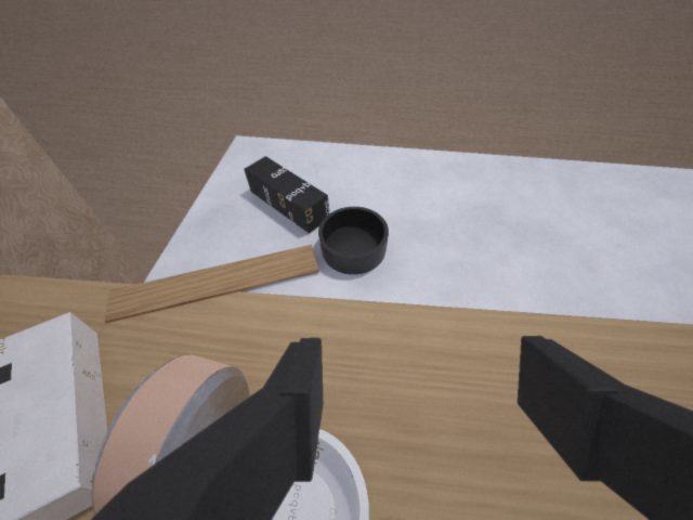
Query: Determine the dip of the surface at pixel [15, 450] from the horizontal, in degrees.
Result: 0
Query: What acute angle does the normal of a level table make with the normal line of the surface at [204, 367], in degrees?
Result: 50
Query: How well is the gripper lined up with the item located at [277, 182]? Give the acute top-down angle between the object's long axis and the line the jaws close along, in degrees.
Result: 43
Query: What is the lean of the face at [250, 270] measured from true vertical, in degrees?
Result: 90
